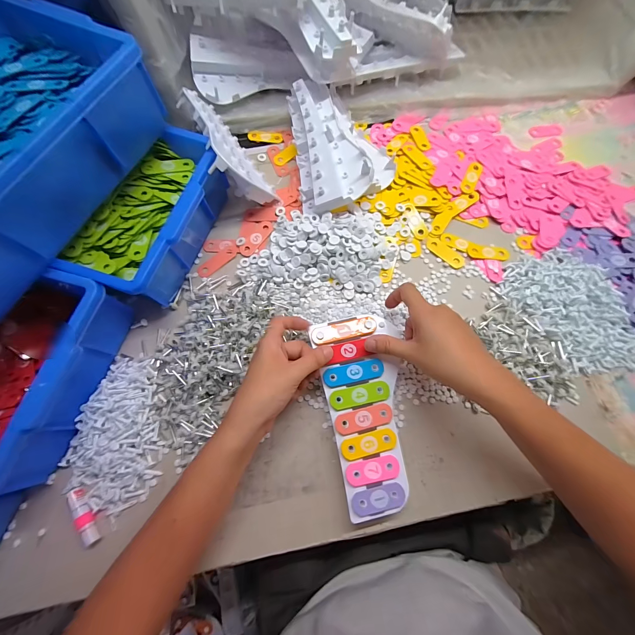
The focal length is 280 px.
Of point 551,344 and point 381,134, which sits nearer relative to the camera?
point 551,344

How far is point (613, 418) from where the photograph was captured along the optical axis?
1.202 feet

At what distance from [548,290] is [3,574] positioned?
0.78m

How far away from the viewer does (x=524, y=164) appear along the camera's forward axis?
493 millimetres

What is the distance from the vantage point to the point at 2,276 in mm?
307

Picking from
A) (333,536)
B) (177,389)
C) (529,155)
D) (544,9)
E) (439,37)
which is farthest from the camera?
(544,9)

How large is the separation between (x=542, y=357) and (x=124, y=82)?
0.62 meters

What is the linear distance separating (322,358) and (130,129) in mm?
377

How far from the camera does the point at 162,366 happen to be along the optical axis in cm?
40.2

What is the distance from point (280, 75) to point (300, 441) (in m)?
0.61

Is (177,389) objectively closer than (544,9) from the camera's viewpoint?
Yes

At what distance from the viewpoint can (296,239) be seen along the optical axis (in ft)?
1.40

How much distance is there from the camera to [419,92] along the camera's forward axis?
51.2cm

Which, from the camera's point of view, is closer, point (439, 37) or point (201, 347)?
point (201, 347)

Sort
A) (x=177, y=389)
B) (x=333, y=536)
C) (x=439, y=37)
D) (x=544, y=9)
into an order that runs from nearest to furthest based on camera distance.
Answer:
(x=333, y=536)
(x=177, y=389)
(x=439, y=37)
(x=544, y=9)

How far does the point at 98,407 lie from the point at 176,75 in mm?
527

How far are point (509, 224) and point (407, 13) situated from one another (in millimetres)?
373

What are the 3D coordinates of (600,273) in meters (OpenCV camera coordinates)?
(0.406, -0.063, 0.407)

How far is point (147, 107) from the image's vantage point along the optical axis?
0.37m

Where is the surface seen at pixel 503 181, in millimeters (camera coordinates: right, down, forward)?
(308, -227, 472)

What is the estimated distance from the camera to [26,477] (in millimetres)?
314

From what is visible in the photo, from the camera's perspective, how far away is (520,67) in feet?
1.77

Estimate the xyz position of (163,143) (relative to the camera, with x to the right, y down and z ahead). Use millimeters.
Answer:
(-224, -254, 414)
